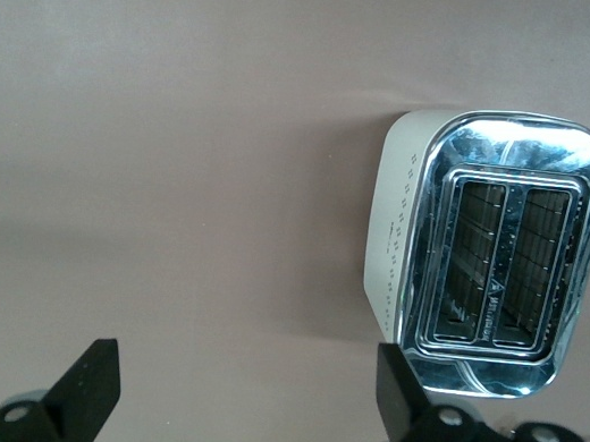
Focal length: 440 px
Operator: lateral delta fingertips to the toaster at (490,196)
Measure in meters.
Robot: That's 0.19 m to the right.
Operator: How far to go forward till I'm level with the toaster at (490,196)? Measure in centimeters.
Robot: 20 cm or so.
